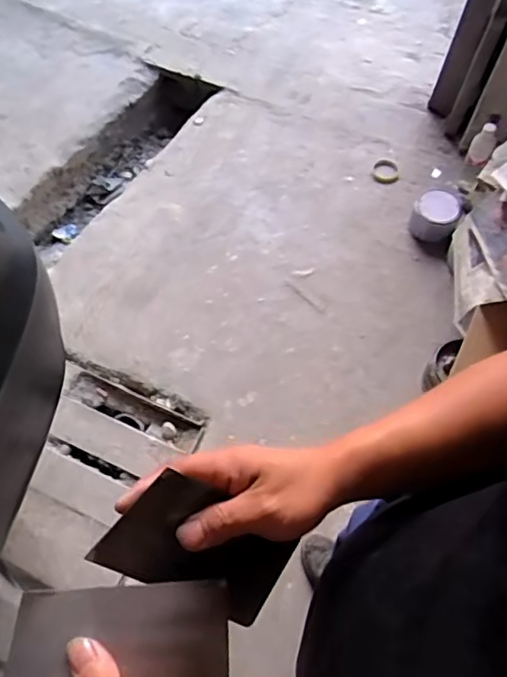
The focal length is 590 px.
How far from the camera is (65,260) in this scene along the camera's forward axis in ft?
5.381

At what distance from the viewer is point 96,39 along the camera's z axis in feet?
6.948

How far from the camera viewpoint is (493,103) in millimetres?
1722

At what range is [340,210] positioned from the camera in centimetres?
178.7

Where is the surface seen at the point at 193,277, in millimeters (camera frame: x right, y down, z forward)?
(-166, -169, 1629)

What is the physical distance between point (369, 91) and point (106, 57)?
93.7 cm

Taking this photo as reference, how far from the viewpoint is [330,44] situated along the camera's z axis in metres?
2.233

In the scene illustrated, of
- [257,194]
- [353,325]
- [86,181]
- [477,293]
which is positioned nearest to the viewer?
[477,293]

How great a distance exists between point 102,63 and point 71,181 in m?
0.469

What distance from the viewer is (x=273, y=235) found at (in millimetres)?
1725

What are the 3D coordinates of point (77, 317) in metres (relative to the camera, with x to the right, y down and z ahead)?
(-0.482, -0.058, 1.597)

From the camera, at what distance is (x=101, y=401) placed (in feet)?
4.877

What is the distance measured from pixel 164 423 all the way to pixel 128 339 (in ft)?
0.836

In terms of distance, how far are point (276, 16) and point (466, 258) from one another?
1514 millimetres

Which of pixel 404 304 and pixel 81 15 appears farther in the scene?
pixel 81 15

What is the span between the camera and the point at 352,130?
1.946 m

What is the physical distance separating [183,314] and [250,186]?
0.499m

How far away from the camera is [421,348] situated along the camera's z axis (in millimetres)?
1580

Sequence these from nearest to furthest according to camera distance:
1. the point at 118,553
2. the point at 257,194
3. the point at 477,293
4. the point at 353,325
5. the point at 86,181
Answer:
the point at 118,553
the point at 477,293
the point at 353,325
the point at 257,194
the point at 86,181

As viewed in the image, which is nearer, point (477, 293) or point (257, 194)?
point (477, 293)

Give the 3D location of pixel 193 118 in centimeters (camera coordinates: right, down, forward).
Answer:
(-19.6, -72.1, 192.4)

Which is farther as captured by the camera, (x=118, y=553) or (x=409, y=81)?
(x=409, y=81)

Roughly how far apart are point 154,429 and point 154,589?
111.7 centimetres
